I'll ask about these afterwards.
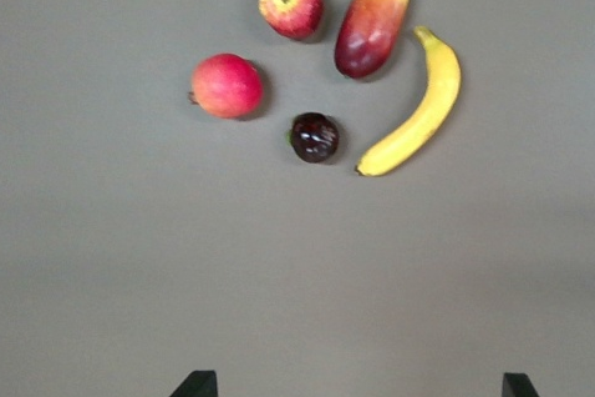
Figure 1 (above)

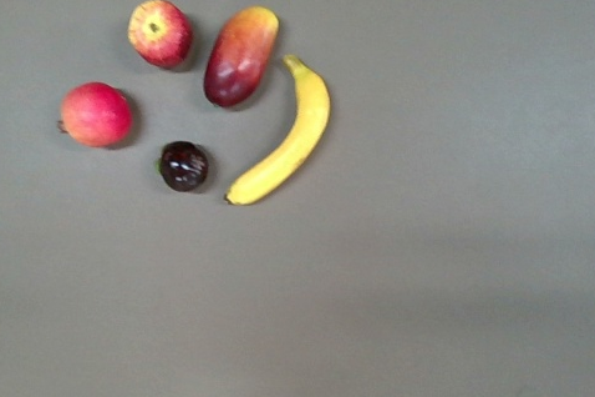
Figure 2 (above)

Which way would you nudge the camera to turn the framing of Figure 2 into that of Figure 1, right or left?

left

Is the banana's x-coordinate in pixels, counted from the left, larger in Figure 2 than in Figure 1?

no

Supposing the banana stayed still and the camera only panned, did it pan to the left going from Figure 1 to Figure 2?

no

